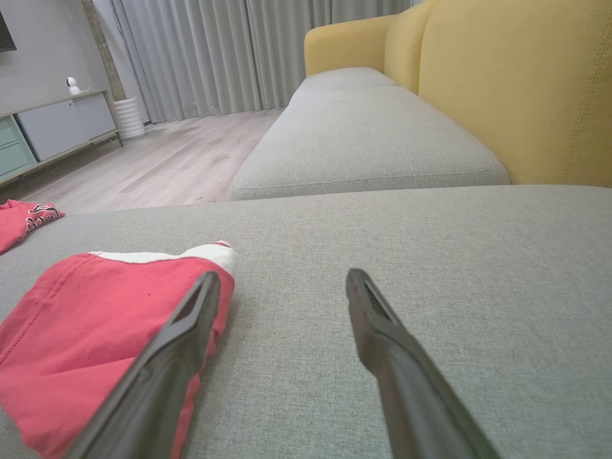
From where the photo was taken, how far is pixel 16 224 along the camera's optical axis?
44.6 cm

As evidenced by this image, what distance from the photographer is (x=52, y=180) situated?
2.185 metres

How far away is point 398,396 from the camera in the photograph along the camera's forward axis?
0.218ft

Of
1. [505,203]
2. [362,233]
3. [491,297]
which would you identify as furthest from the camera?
[505,203]

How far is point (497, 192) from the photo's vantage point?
1.388 feet

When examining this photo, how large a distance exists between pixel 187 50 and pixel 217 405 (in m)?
4.126

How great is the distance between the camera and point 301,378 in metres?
0.196

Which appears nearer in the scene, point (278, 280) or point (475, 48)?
point (278, 280)

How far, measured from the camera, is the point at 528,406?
0.572 feet

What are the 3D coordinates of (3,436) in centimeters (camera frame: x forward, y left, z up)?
(17.6, 20.4, -13.9)

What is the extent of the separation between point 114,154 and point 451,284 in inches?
120.84

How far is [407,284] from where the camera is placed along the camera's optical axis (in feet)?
0.860

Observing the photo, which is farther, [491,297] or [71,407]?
[491,297]

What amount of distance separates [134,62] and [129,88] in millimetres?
351

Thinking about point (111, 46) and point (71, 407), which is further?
point (111, 46)

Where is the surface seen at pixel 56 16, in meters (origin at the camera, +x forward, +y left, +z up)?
(2.583, 2.152, 1.852)

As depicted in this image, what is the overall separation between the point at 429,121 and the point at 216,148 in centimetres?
185.8

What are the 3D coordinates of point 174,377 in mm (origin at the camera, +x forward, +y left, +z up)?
(68, 30, -34)

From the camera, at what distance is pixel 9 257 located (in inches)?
15.14

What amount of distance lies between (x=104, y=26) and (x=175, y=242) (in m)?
3.946

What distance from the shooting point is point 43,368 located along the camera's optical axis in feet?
0.595

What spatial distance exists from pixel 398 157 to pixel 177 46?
3779 millimetres

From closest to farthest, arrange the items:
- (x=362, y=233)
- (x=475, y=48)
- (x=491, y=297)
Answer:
1. (x=491, y=297)
2. (x=362, y=233)
3. (x=475, y=48)
